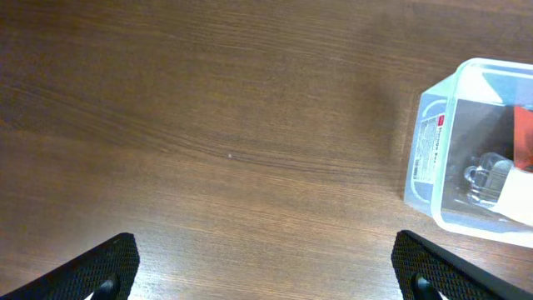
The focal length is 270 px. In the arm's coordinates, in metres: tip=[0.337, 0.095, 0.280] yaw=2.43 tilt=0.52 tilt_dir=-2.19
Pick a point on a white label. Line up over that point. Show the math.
White label: pixel (428, 142)
Where the gripper would land: (277, 186)
Gap right in the image ≈ 0.179 m
Gap up in the image ≈ 0.058 m
Image right, in the arm's axes = (cos(yaw), sin(yaw)) = (cos(2.43), sin(2.43)) = (-0.757, 0.653)
Image up, in the arm's axes = (-sin(yaw), cos(yaw)) = (-0.653, -0.757)
Move = gap right · image right + gap up · image up = 0.179 · (-0.757, 0.653) + 0.058 · (-0.653, -0.757) = (-0.173, 0.073) m
Goal = tip + move = (0.337, 0.095) + (-0.173, 0.073) = (0.164, 0.168) m
Distance to move = √((-0.173)² + 0.073²) = 0.188 m
Lined up before the move (within 0.02 m)? 0.188 ≥ 0.02, so no
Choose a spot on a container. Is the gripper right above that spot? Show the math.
Container: pixel (467, 188)
Where the gripper would land: (277, 186)
Gap right in the image ≈ 0.265 m
Gap up in the image ≈ 0.000 m
Image right, in the arm's axes = (cos(yaw), sin(yaw)) = (cos(2.43), sin(2.43)) = (-0.757, 0.653)
Image up, in the arm's axes = (-sin(yaw), cos(yaw)) = (-0.653, -0.757)
Move = gap right · image right + gap up · image up = 0.265 · (-0.757, 0.653) + 0.000 · (-0.653, -0.757) = (-0.201, 0.173) m
Goal = tip + move = (0.337, 0.095) + (-0.201, 0.173) = (0.136, 0.268) m
Distance to move = √((-0.201)² + 0.173²) = 0.265 m
Lined up (within 0.02 m)? 0.265 ≥ 0.02, so no
